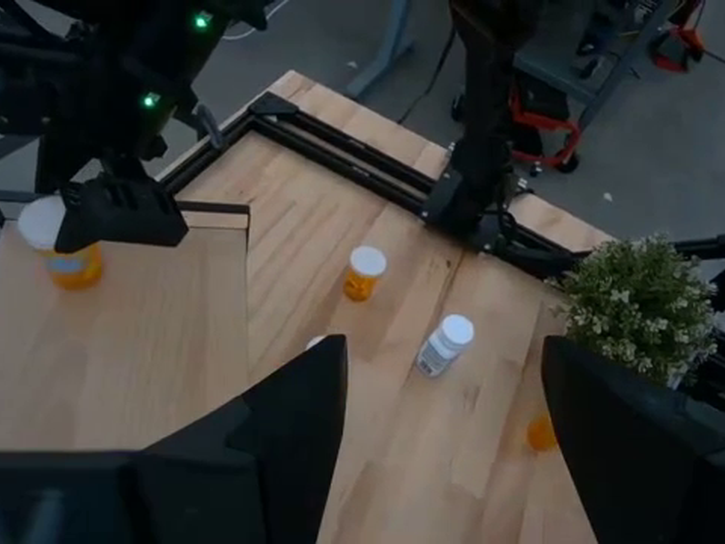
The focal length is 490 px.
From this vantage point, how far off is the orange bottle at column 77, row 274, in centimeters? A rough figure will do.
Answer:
40 centimeters
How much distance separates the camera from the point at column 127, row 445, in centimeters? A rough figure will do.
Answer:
36 centimeters
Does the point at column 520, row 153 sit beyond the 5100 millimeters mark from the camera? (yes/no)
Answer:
no
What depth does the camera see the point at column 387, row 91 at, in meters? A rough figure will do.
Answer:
2.43 meters
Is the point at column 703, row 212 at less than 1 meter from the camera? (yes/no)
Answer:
no
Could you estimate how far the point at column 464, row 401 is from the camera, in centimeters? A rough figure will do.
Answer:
60 centimeters
